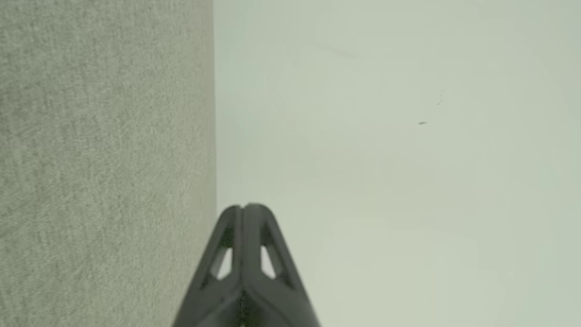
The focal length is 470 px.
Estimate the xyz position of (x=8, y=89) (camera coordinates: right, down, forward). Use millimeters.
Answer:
(-84, -22, 129)

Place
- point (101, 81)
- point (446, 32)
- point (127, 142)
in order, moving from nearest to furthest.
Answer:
point (101, 81)
point (127, 142)
point (446, 32)

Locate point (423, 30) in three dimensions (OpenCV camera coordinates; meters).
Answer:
(0.130, -0.131, 0.476)

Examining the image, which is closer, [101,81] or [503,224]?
[101,81]

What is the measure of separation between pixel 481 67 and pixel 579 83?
9.5 cm

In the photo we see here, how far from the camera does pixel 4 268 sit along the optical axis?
0.451 feet

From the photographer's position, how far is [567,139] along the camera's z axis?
497mm

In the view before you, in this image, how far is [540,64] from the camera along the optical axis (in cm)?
47.6

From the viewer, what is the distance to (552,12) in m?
0.462

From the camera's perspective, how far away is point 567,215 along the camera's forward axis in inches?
20.50

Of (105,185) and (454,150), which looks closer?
(105,185)

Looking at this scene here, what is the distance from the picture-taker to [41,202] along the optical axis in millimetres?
154

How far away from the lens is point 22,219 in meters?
0.143

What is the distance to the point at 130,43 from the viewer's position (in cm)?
21.6

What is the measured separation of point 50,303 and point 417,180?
42.5 centimetres

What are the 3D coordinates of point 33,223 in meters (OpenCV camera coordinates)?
(-0.089, 0.021, 0.150)

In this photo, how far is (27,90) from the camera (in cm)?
13.9

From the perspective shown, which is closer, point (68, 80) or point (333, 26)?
point (68, 80)

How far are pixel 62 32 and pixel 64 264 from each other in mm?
89

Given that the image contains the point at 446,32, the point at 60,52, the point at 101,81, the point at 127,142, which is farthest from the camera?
the point at 446,32

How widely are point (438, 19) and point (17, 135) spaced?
1.399 ft

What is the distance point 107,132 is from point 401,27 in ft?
1.171

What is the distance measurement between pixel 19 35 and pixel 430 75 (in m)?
0.424
